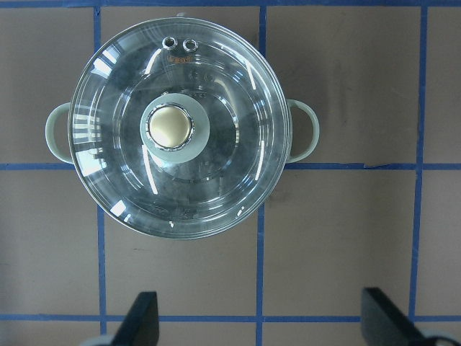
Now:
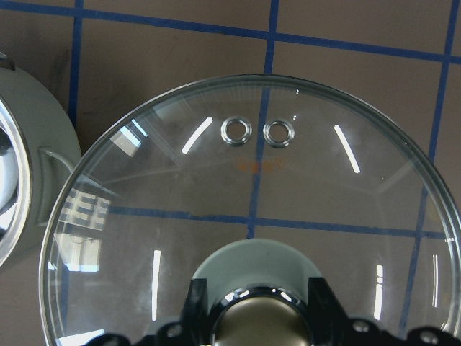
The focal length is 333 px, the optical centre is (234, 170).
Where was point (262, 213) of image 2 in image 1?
[428, 159]
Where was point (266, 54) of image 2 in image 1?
[421, 18]
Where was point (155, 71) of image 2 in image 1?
[328, 43]
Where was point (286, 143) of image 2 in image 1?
out of view
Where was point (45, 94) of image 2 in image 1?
hidden
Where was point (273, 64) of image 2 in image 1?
[428, 26]
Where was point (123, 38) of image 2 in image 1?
[300, 19]
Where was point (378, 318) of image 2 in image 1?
out of view
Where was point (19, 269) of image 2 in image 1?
hidden
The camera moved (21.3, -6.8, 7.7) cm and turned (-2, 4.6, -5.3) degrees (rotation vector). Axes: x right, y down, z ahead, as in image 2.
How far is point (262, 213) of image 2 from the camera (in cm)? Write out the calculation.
In image 1: (428, 159)
Lens distortion: small
Corrected for the turn = (428, 159) rotated by (2, -4.6, 5.3) degrees = (395, 164)
Shift in x = 395 - 262 = 133 px
Pixels from centre = 395 - 234 = 161 px
Depth = (focal length * move right - pixels from centre * move ahead) / shift = (333 * 21.3 - 161 * 7.7) / 133 = (7092.9 - 1239.7) / 133 = 5853.2 / 133 = 44.0 cm
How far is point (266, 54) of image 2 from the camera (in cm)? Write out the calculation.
In image 1: (421, 18)
Lens distortion: small
Corrected for the turn = (421, 18) rotated by (2, -4.6, 5.3) degrees = (403, 27)
Shift in x = 403 - 266 = 137 px
Pixels from centre = 403 - 234 = 169 px
Depth = (focal length * move right - pixels from centre * move ahead) / shift = (333 * 21.3 - 169 * 7.7) / 137 = (7092.9 - 1301.3) / 137 = 5791.6 / 137 = 42.3 cm
